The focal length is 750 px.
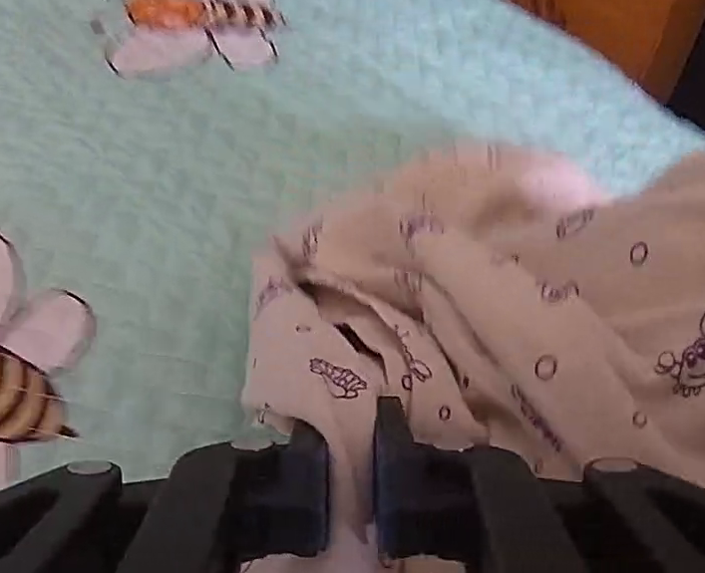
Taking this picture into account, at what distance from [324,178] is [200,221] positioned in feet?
0.234

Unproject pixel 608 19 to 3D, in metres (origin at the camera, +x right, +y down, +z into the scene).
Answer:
(0.421, -0.431, 1.108)

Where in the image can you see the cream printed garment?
(640, 343)

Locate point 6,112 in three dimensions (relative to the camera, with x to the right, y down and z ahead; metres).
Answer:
(-0.185, -0.091, 0.358)

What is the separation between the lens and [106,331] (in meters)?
0.268

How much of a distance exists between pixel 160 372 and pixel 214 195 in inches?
4.24

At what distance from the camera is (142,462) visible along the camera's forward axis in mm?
232

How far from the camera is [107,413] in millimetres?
242

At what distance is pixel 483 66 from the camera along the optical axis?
1.612 feet

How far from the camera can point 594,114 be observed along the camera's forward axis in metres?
0.472

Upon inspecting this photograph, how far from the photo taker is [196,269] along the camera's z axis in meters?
0.301

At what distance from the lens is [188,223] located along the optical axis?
0.321 m

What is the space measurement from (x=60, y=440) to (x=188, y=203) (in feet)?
0.447

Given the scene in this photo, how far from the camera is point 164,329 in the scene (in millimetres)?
275

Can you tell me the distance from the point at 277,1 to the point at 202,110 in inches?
6.68
